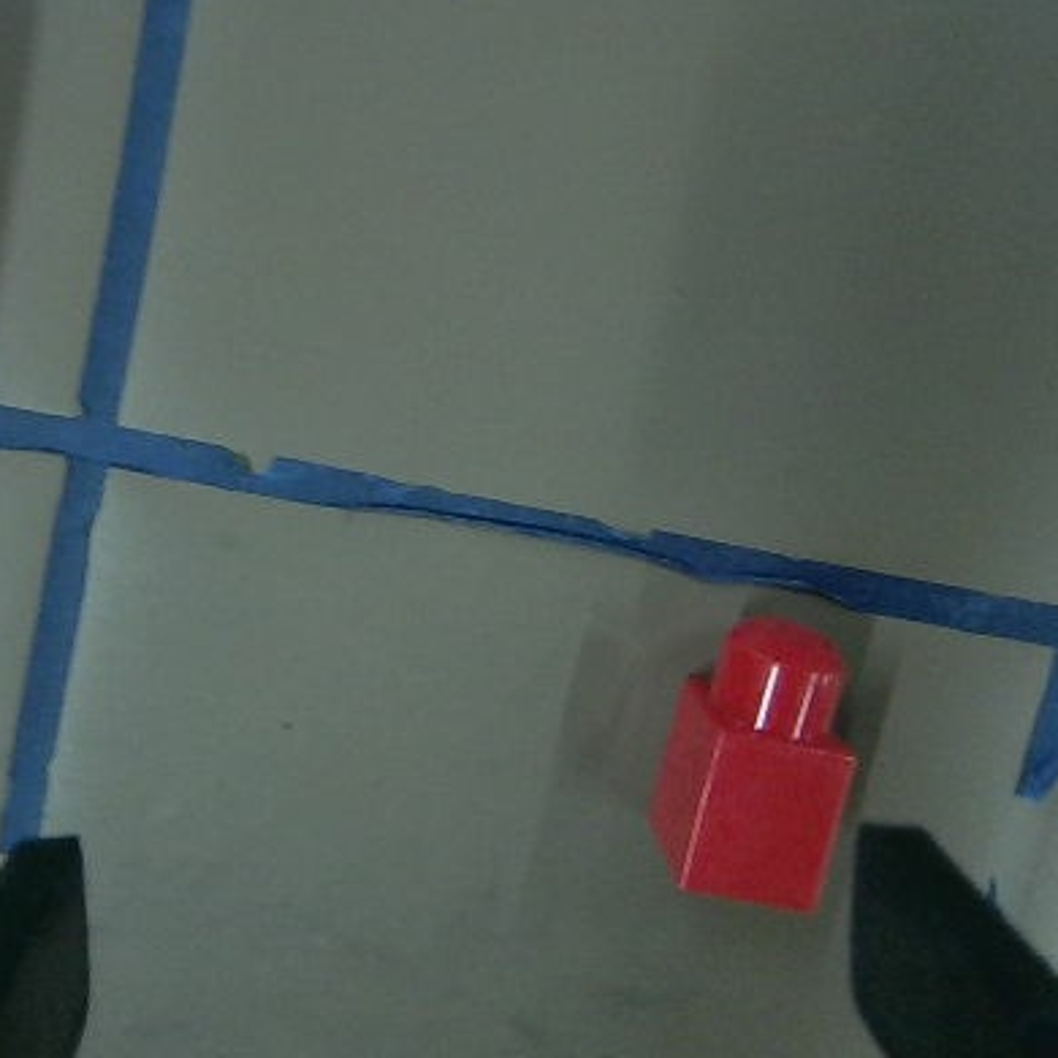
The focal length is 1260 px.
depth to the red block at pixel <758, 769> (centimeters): 26.8
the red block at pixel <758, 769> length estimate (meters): 0.061
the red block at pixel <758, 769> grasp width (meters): 0.040
